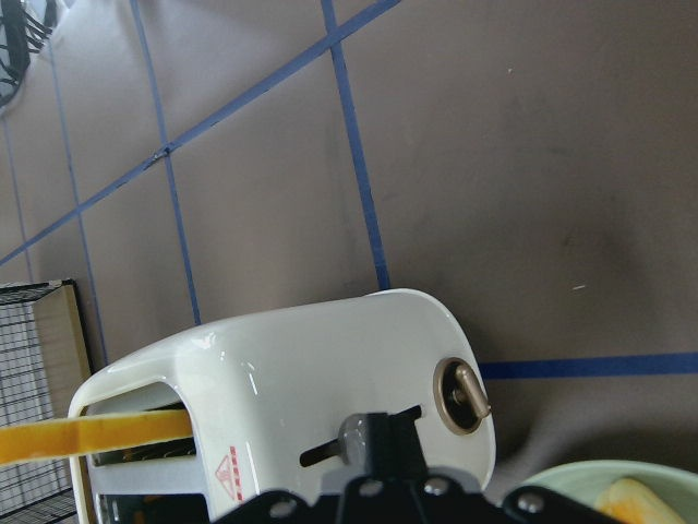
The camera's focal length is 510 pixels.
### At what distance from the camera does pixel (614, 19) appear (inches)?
9.4 inches

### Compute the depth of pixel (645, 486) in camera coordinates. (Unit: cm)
24.1 centimetres

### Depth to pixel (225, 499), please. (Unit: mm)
204 millimetres

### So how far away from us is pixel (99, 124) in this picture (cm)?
61.0 centimetres

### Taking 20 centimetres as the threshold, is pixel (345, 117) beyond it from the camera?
yes

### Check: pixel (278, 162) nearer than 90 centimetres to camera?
yes

